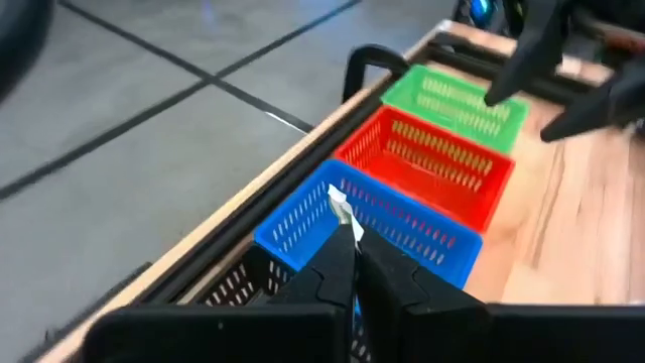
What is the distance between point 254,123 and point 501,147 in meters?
1.551

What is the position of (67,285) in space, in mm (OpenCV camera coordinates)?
(-924, 364, 1158)

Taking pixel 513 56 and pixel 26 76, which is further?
pixel 26 76

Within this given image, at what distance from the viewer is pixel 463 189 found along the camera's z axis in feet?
1.217

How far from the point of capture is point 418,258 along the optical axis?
31.1cm

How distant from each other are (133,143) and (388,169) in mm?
1638

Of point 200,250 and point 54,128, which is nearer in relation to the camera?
point 200,250

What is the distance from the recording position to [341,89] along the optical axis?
2.038 metres

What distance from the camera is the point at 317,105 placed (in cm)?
191.7

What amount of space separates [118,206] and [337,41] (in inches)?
72.77

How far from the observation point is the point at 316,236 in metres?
0.320

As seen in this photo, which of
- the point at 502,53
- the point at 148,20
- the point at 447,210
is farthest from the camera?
the point at 148,20

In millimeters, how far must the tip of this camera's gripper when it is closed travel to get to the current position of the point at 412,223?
202

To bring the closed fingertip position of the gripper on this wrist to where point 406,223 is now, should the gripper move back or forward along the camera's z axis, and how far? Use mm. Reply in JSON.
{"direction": "forward", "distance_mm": 192}

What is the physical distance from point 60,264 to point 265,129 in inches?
41.26

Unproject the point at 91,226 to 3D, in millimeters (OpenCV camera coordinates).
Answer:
(-952, 171, 1319)

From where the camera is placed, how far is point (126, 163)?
1549 millimetres

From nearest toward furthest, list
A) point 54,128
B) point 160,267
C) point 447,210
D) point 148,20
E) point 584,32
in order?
point 584,32, point 160,267, point 447,210, point 54,128, point 148,20

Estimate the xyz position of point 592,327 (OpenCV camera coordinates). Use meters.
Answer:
(0.029, 0.016, 0.035)

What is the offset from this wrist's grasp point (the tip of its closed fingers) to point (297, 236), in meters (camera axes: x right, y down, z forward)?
(-0.036, 0.031, 0.202)

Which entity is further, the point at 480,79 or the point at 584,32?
the point at 480,79

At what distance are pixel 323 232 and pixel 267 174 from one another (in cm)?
9.4

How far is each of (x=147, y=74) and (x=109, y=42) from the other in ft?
1.858

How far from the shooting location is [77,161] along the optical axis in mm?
1545

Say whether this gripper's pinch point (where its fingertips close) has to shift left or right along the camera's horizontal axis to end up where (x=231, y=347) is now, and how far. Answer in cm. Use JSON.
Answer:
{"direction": "left", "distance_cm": 2.0}

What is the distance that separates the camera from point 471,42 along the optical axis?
1.914 feet

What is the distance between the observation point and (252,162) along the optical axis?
1.590m
